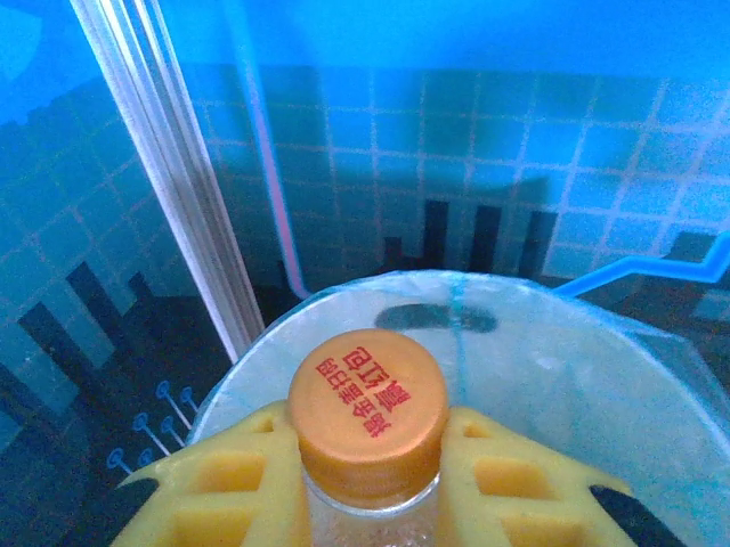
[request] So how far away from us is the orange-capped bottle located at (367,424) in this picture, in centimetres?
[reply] 8 centimetres
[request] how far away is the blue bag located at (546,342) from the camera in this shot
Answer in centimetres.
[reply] 29 centimetres
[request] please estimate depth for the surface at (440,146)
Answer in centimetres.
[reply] 34 centimetres
